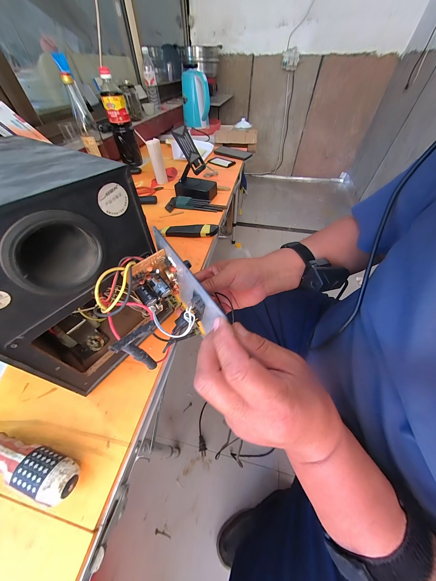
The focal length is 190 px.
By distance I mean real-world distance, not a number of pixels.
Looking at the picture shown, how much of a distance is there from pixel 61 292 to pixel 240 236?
1344mm

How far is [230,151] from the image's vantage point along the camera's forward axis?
2.841 feet

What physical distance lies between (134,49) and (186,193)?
115.7 cm

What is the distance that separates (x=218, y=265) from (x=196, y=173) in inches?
15.56

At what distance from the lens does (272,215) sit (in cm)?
150.5

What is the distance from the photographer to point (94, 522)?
177 mm

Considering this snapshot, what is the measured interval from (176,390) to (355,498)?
685mm

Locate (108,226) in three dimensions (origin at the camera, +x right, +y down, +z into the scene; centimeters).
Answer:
(-10.1, -5.9, 17.5)

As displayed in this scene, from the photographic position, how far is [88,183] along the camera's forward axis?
0.480 feet

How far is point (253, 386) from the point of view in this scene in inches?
4.89

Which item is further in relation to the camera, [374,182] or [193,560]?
[374,182]

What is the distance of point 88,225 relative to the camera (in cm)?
15.9

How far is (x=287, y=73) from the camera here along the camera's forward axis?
1.292 m

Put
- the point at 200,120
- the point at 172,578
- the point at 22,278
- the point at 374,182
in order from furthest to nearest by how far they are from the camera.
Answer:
the point at 374,182
the point at 200,120
the point at 172,578
the point at 22,278

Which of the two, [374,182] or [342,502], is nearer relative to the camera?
[342,502]

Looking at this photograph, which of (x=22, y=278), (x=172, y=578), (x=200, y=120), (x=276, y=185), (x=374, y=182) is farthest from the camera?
(x=276, y=185)

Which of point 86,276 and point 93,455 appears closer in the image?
point 86,276

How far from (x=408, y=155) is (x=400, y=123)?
1.491 ft

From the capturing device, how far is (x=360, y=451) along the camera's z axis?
0.154 m

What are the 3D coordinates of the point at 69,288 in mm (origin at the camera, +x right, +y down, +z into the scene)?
(-133, -2, 169)

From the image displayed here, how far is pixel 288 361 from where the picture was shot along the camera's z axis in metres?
0.157

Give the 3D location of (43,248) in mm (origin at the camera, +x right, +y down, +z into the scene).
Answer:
(-171, -41, 185)

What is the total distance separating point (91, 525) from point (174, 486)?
0.532m
